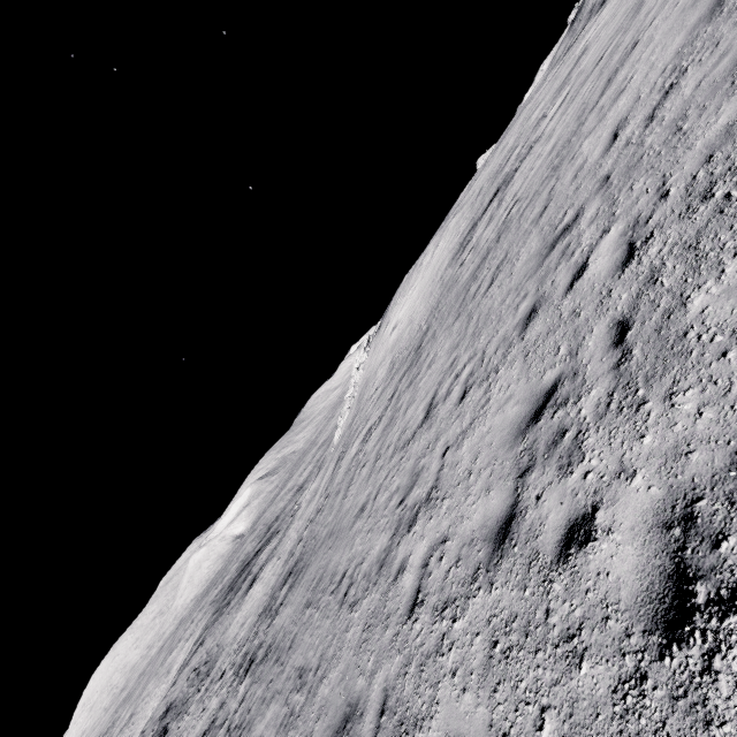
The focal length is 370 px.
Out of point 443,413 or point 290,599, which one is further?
point 290,599

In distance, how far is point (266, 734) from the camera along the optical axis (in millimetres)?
9586

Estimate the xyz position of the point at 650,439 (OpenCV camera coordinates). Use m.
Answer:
(2.48, 0.62, 3.25)

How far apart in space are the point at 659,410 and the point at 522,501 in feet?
6.11

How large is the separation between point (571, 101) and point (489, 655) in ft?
54.5

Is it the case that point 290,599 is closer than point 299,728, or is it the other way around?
point 299,728

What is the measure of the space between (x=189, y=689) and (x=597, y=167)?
44.5m

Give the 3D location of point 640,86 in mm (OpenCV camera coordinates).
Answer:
(5505, -5692, 7449)

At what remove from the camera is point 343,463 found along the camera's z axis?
67.6 ft

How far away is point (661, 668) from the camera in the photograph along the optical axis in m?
2.36

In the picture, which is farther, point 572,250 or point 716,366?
point 572,250

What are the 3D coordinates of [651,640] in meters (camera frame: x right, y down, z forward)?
(1.91, 1.84, 2.48)

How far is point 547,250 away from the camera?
7.73 meters

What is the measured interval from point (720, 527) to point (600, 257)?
14.1 feet

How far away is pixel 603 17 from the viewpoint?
61.5 ft

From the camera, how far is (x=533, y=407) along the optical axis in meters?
5.26

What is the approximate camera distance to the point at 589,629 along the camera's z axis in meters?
2.93

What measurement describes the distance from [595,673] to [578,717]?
0.33 metres

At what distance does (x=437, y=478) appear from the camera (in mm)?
7293

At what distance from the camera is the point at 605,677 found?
2.64 m

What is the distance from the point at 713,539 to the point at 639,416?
1.27 metres

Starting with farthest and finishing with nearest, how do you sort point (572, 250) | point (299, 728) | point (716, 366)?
point (299, 728) → point (572, 250) → point (716, 366)

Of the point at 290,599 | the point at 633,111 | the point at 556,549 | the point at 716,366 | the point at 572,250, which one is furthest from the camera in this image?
the point at 290,599
